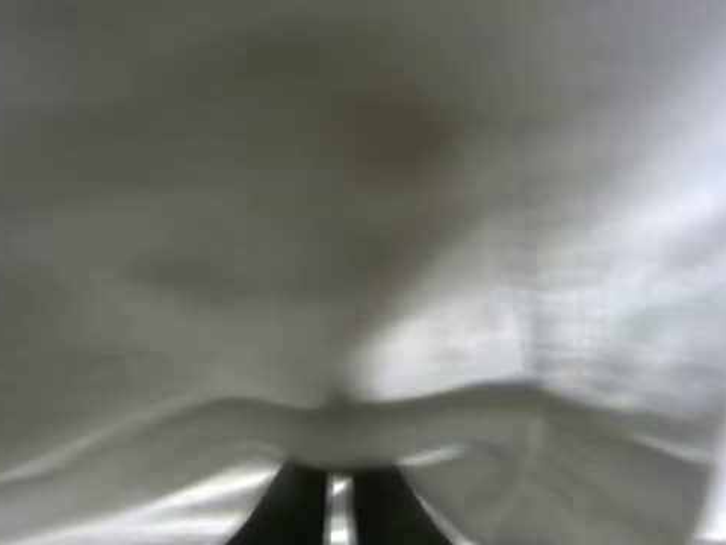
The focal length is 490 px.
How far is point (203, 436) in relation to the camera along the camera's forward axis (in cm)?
9.8

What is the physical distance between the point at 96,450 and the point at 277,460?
0.039m

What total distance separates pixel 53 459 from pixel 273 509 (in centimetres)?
7.2

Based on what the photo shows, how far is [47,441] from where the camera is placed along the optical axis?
10.1cm

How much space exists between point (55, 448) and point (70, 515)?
0.027 meters

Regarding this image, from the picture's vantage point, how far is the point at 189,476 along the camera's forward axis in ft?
0.351

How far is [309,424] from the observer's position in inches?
3.72

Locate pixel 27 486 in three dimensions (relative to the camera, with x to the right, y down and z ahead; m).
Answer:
(-0.078, 0.050, 0.110)

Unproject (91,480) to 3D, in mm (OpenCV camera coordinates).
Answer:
(-62, 48, 109)

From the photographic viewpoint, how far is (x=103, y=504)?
0.114 m

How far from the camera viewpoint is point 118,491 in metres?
0.111

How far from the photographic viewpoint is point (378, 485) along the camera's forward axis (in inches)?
2.69

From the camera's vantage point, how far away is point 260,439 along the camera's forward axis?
9.9cm

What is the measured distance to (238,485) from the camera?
0.108 metres

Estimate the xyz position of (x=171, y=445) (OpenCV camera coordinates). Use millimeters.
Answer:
(-40, 36, 101)
